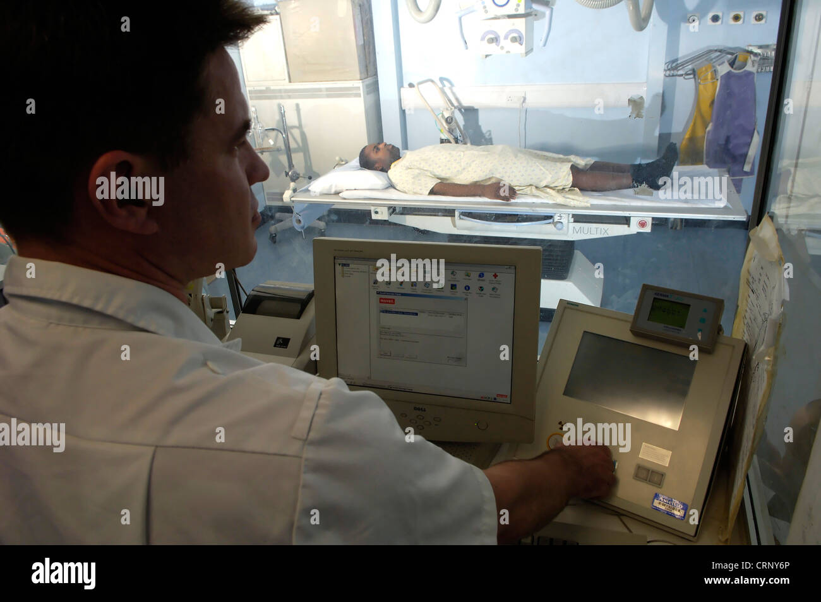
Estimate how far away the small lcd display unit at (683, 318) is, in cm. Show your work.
Edge pixels: (635, 307), (721, 328)
Actual span: about 16.0 cm
Apparent span = sqrt((721 - 635)^2 + (328 - 307)^2) = 89 px
Focal length: about 540 px
Distance from the camera = focal length * actual span / apparent span = 540 * 16.0 / 89 = 97.1 cm
